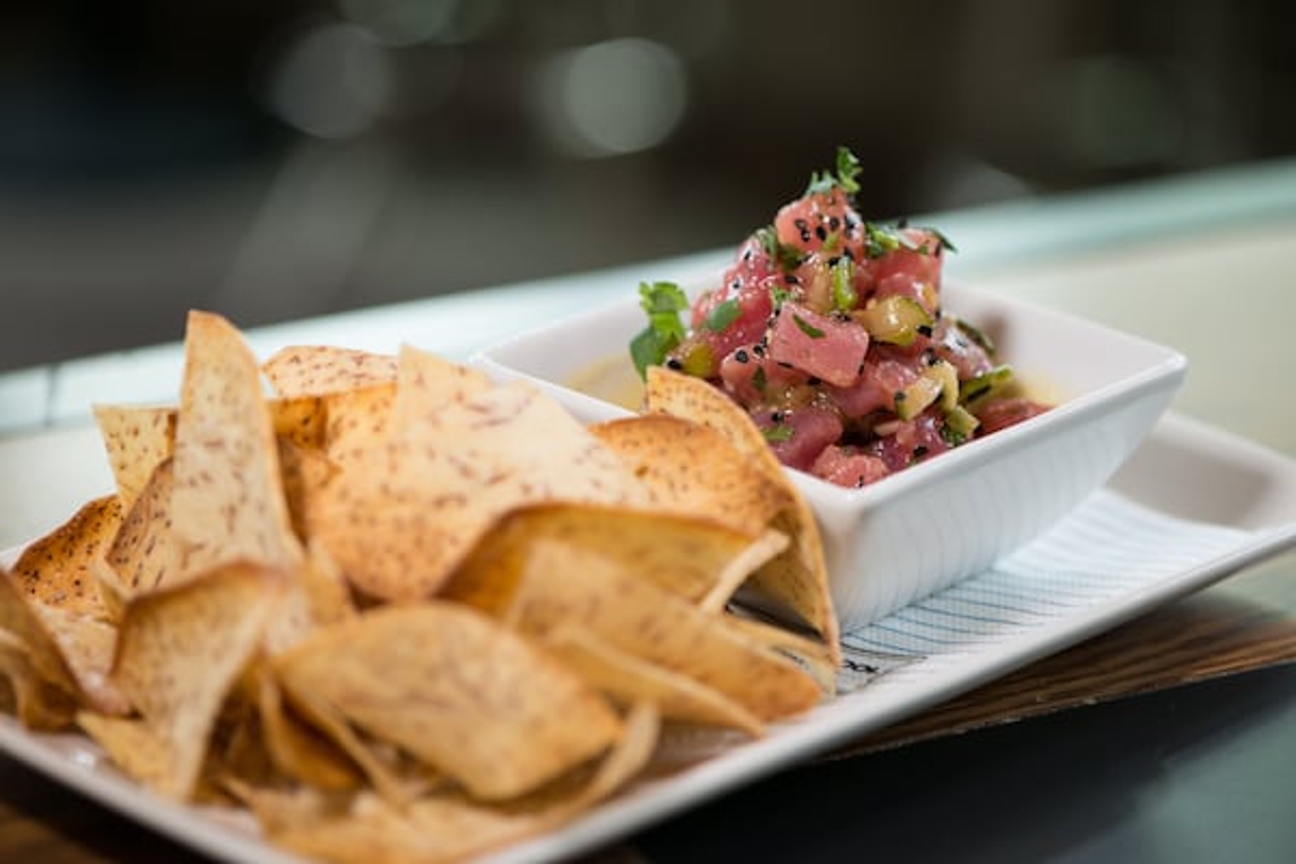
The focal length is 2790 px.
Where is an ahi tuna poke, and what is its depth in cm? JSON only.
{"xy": [839, 342], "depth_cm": 56.4}
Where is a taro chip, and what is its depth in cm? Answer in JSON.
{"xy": [456, 696], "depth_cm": 45.9}
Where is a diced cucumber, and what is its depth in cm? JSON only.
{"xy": [895, 320], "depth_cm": 57.5}
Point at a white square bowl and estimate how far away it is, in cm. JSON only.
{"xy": [934, 491], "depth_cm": 54.8}
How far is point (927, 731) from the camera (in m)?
0.524
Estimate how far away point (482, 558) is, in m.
0.478
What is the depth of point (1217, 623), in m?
0.571
